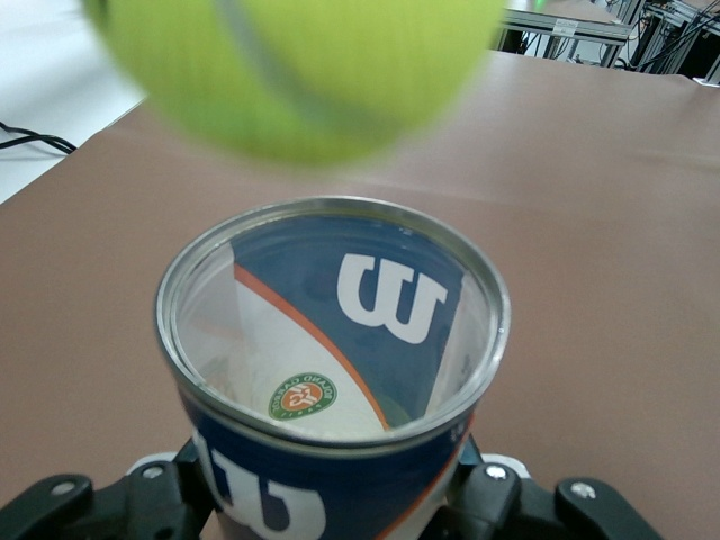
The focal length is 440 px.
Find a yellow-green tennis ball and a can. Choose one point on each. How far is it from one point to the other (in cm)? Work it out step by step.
Yellow-green tennis ball: pixel (308, 81), depth ≈ 11.1 cm
Can: pixel (333, 329), depth ≈ 16.0 cm
Gap in the image plane ≈ 6.9 cm
Depth gap = 16.0 - 11.1 = 4.9 cm
Distance = √(gap in the image plane² + depth gap²) = √(6.9² + 4.9²) = 8.5 cm
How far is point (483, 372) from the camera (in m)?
0.101
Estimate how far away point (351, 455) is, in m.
0.084
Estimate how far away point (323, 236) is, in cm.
14.8
